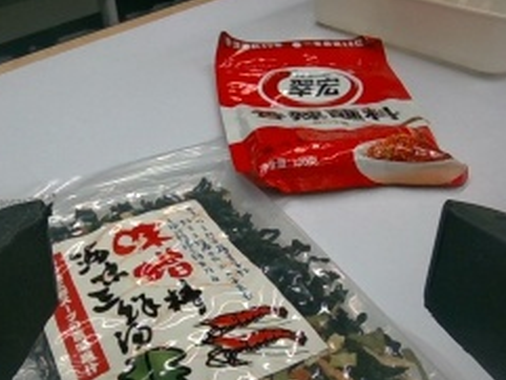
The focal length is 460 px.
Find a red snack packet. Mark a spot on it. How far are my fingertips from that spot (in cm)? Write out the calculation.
Where the fingertips would meet: pixel (232, 226), depth ~ 10.8 cm
Red snack packet: pixel (328, 131), depth ~ 31.9 cm
Forward = object depth - fingertip depth = 31.9 - 10.8 = 21.1 cm
Right of the fingertips ~ 7.7 cm
Down from the fingertips ~ -7.6 cm
Straight-line distance = sqrt(forward**2 + right**2 + down**2) = sqrt(21.1**2 + 7.7**2 + (-7.6)**2) = 23.7 cm
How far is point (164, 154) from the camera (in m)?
0.324
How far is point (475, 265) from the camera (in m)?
0.089
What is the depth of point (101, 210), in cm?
26.5
